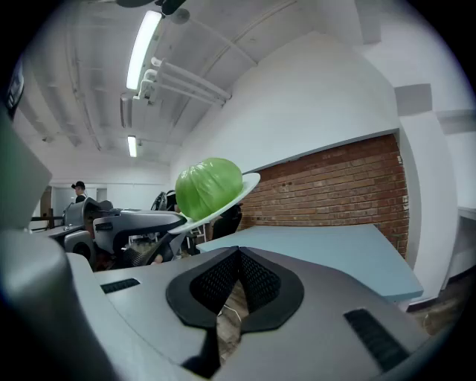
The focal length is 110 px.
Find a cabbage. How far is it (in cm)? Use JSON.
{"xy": [205, 187], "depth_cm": 10.7}
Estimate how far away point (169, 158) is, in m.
3.934
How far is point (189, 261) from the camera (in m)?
0.073
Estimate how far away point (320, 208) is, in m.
0.851
